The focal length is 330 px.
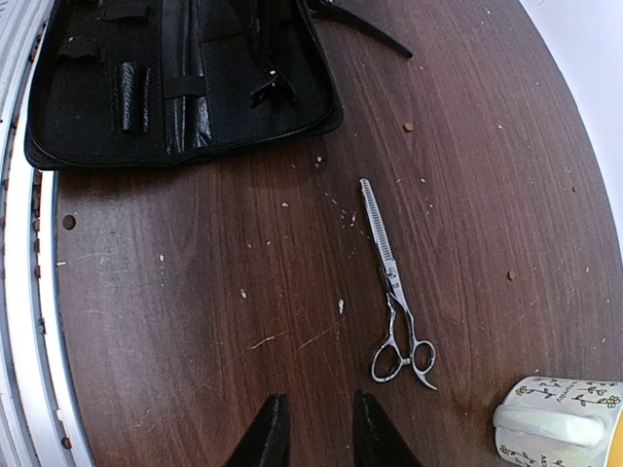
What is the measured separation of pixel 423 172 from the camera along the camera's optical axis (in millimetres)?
263

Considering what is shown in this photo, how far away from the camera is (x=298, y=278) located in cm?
21.0

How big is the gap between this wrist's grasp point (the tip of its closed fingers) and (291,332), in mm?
110

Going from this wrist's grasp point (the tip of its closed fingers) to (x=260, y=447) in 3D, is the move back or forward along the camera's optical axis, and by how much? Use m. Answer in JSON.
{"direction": "back", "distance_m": 0.029}

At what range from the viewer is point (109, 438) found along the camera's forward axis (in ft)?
0.484

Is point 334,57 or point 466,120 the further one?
point 466,120

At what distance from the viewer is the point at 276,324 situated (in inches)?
7.83

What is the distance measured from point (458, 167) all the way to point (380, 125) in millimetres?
84

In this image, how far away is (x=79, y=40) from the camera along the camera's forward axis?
6.79 inches

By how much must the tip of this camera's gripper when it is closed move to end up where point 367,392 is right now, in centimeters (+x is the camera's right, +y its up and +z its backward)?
(3.3, -5.6, -11.5)

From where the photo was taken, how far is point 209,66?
0.208 metres

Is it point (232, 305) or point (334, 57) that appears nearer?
point (232, 305)

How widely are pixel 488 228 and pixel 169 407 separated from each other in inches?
11.42

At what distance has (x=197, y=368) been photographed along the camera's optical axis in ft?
0.582

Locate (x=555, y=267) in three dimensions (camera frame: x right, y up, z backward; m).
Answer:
(0.268, -0.040, -0.303)

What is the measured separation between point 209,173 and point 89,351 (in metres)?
0.138

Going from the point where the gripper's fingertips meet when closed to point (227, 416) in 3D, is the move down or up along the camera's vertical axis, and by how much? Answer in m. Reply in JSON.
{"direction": "down", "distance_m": 0.059}

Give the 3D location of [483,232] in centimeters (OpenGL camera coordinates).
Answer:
(15.0, -0.1, -27.2)

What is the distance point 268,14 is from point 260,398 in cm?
23.4

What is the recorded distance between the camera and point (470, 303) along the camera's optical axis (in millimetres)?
251

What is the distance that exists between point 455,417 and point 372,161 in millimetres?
219

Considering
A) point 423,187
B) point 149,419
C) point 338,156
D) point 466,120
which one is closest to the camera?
point 149,419

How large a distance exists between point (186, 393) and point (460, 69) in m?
0.400

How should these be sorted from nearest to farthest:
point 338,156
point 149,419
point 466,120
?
point 149,419, point 338,156, point 466,120

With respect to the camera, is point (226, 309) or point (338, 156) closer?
point (226, 309)

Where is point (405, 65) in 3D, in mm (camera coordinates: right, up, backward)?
(87, 163, -289)

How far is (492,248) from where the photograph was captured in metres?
0.272
